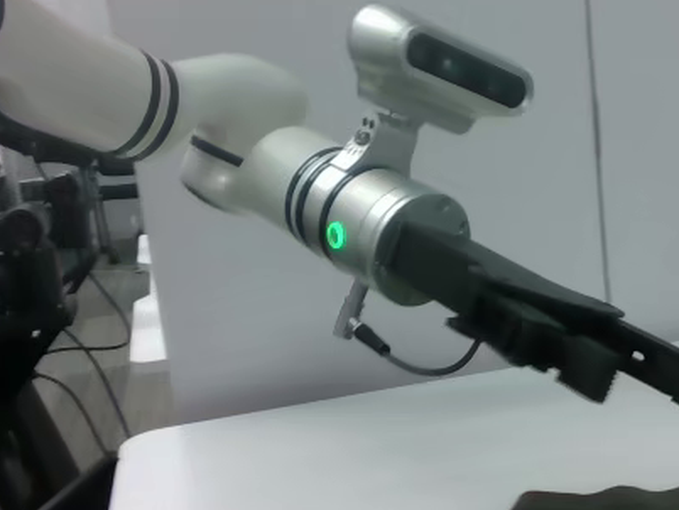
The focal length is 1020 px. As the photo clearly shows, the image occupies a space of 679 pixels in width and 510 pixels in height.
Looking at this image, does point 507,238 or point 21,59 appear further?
point 507,238

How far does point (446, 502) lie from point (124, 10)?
0.454 meters

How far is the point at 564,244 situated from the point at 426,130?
164 mm

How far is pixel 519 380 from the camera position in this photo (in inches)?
34.03

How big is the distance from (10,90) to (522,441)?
0.428 meters

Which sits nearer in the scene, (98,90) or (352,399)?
(98,90)

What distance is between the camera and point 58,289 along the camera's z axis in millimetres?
1645

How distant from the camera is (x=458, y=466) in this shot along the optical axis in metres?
0.710

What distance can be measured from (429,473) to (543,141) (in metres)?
0.327

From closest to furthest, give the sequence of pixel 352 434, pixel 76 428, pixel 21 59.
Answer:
pixel 21 59 → pixel 352 434 → pixel 76 428

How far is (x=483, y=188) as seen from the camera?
88.7cm

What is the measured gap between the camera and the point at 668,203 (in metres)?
0.905

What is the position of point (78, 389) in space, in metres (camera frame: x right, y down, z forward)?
(-0.542, 0.281, 2.203)

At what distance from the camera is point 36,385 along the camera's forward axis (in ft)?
6.080

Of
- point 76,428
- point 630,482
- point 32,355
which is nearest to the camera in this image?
point 630,482

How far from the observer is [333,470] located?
73.5 cm

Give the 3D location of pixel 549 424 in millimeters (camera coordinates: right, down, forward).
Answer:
(158, 128, 760)

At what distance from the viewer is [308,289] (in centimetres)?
89.1

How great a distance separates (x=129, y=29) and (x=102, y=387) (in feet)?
4.943

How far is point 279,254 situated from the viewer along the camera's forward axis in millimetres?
882

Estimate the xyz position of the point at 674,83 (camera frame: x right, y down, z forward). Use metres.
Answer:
(0.294, -0.151, 0.881)

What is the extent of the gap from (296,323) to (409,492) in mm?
251

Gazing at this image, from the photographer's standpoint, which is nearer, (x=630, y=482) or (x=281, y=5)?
(x=630, y=482)
